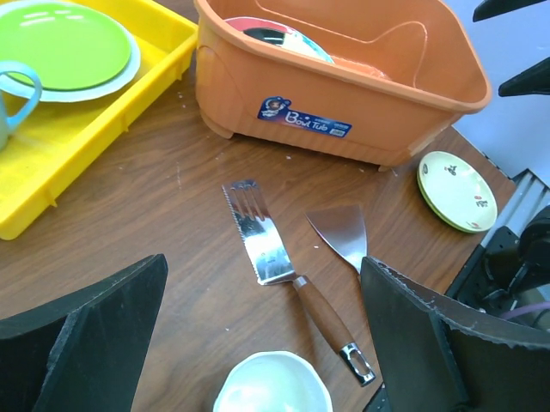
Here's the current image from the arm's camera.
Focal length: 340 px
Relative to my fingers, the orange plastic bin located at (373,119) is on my right.
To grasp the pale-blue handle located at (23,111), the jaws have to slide left.
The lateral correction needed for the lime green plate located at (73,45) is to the left.
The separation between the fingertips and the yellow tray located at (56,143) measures 35.8 centimeters.
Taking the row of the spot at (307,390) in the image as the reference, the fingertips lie above it.
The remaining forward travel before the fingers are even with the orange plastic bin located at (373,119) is 27.5 centimeters.
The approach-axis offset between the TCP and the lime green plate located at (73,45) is 34.8 centimeters.
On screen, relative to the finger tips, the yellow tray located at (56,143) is higher.
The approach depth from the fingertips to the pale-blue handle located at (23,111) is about 22.8 centimeters.
